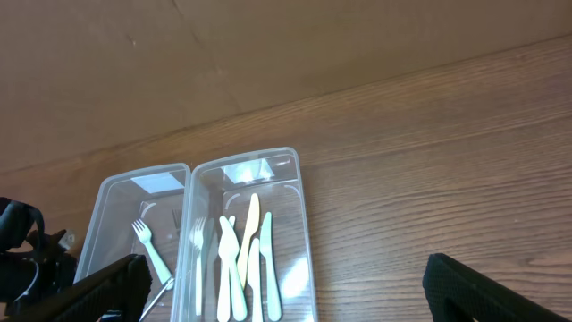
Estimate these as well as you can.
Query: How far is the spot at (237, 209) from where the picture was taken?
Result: about 54.7cm
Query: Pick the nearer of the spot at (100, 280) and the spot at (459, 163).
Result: the spot at (100, 280)
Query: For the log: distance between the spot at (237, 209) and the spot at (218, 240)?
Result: about 6.4cm
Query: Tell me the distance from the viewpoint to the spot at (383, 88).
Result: about 59.5cm
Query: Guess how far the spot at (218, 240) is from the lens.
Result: about 52.4cm
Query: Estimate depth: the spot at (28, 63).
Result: about 49.6cm
